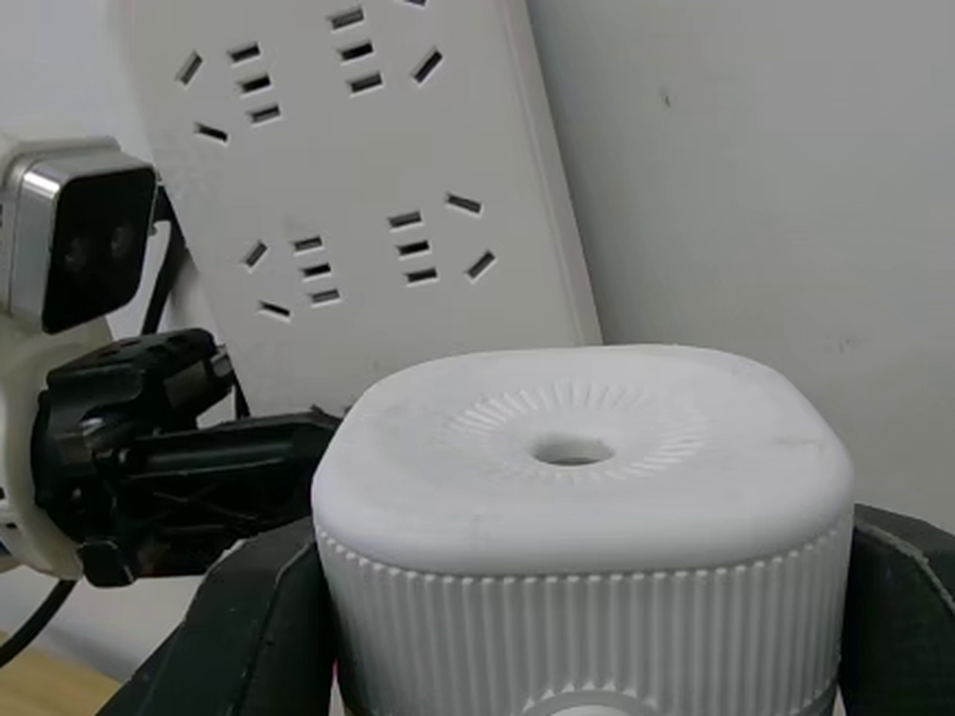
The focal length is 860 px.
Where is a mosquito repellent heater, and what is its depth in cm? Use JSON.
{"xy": [585, 576], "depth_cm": 7.4}
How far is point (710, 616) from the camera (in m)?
0.08
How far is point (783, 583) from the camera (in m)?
0.08
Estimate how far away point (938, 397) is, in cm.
20.1
